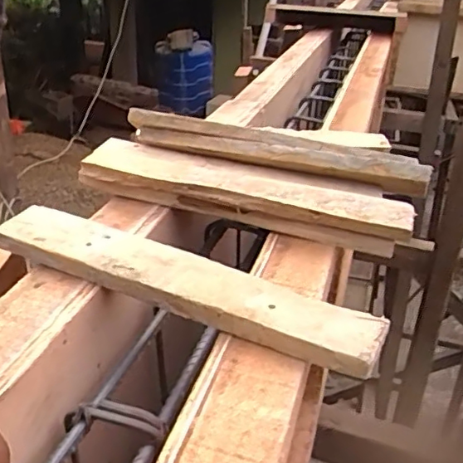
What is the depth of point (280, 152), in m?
0.63
